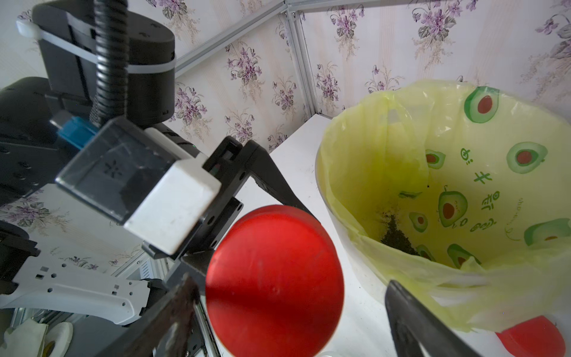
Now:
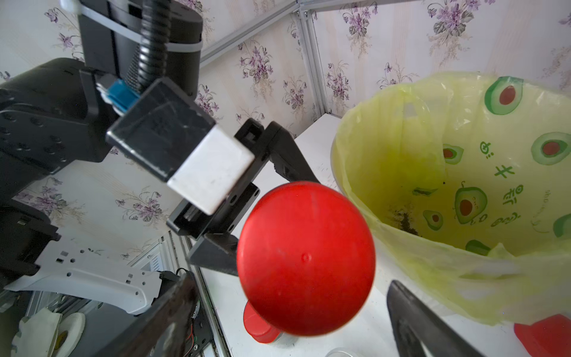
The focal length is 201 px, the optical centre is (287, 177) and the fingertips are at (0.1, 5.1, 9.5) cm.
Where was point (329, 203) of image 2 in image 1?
[301, 235]
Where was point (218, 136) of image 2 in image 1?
[178, 174]
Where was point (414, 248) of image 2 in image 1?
[393, 261]
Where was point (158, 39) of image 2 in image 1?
[117, 66]
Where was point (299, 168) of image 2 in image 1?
[277, 188]
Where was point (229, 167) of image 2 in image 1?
[190, 206]
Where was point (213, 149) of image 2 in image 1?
[172, 188]
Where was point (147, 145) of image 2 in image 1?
[100, 189]
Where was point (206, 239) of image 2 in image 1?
[183, 262]
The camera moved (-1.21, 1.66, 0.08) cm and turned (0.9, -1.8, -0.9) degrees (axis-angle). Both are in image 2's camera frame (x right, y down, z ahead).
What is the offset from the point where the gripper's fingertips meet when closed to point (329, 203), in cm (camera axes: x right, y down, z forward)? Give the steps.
Same point in image 1: (301, 235)
Lens distortion: small
With the camera's turn undone = (301, 235) rotated by (-0.9, 1.8, 0.9) degrees = (306, 239)
Shift in y = 239 − 203 = 36 px
Pixels from centre = 239 − 177 = 62 px
Depth = (focal length × move down − pixels from centre × move ahead) / shift = (201 × 1.66 − 62 × 0.08) / 36 = (333.66 − 4.96) / 36 = 328.7 / 36 = 9.1 cm
Right of the camera = (x − centre x) × depth / focal length = (329 − 287) × 9.1 / 201 = 1.9 cm
Down from the camera = (y − centre y) × depth / focal length = (203 − 177) × 9.1 / 201 = 1.2 cm
From the fingertips = (right, down, depth) − fingertips = (1.9, 1.2, 9.1) − (0.1, 5.1, 9.5) = (1.8, -3.9, -0.4) cm
Between the fingers? no
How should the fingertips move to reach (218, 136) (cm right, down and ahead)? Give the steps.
Same point in image 1: (178, 174)
Lens distortion: small
With the camera's turn undone = (178, 174) rotated by (-0.9, 1.8, 0.9) degrees = (186, 176)
Shift in y = 176 − 136 = 40 px
Pixels from centre = 176 − 177 = -1 px
Depth = (focal length × move down − pixels from centre × move ahead) / shift = (201 × 1.66 − (-1) × 0.08) / 40 = (333.66 − (-0.08)) / 40 = 333.74 / 40 = 8.3 cm
Right of the camera = (x − centre x) × depth / focal length = (218 − 287) × 8.3 / 201 = -2.8 cm
Down from the camera = (y − centre y) × depth / focal length = (136 − 177) × 8.3 / 201 = -1.7 cm
From the fingertips = (right, down, depth) − fingertips = (-2.8, -1.7, 8.3) − (0.1, 5.1, 9.5) = (-2.9, -6.8, -1.2) cm
Between the fingers? no
